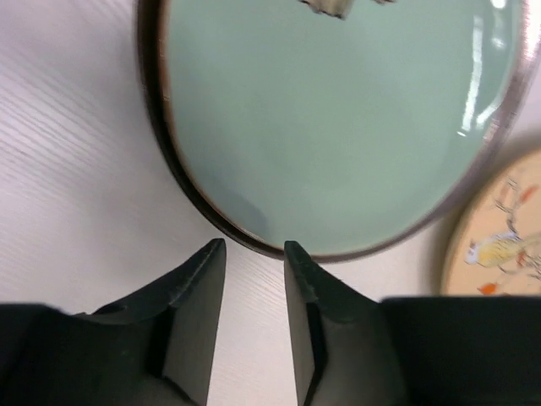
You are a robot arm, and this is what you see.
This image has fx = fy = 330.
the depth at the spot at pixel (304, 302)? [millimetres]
81 mm
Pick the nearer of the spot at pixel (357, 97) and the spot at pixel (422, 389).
the spot at pixel (422, 389)
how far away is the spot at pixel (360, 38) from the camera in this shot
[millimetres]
166 mm
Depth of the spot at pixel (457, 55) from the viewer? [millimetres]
189 mm
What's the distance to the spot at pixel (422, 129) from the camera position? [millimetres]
198 mm
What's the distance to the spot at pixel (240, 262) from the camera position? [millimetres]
217 mm
